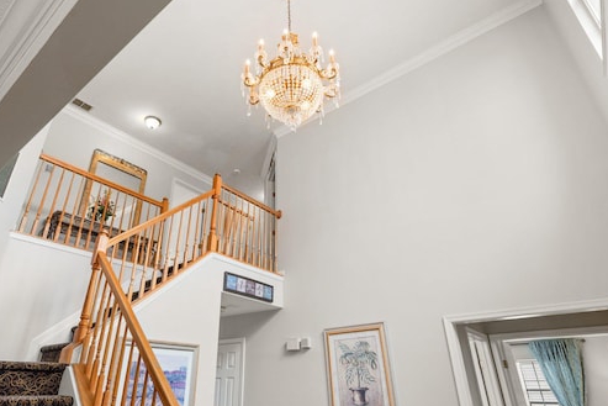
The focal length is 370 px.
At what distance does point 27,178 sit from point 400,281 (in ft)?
13.2

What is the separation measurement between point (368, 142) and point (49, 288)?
4.09 metres

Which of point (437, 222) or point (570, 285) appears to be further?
point (437, 222)

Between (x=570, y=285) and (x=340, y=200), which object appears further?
(x=340, y=200)

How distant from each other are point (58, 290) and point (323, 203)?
329cm

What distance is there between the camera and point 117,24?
103 centimetres

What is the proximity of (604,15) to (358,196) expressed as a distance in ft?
9.06

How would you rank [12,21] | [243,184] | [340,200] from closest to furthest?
1. [12,21]
2. [340,200]
3. [243,184]

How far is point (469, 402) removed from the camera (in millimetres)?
3232

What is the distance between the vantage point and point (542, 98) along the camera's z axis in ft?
12.3

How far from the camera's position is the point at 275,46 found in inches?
177

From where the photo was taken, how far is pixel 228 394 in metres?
4.66

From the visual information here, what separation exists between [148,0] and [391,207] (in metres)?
3.62

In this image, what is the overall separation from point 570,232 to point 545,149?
2.61 ft

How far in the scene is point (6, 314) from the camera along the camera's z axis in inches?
131

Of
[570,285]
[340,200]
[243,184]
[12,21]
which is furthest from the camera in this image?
[243,184]

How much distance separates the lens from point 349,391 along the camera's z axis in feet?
12.3

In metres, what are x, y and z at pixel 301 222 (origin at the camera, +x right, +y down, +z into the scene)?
(-0.05, 0.27, 5.00)

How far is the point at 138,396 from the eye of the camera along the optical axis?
2.93 meters

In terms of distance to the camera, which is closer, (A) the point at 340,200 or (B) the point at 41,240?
(B) the point at 41,240

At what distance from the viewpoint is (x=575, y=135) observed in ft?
11.4

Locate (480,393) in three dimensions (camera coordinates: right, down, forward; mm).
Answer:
(1594, 1737, 3539)

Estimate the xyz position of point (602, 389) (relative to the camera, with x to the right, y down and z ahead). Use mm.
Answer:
(5921, 3724, 7974)
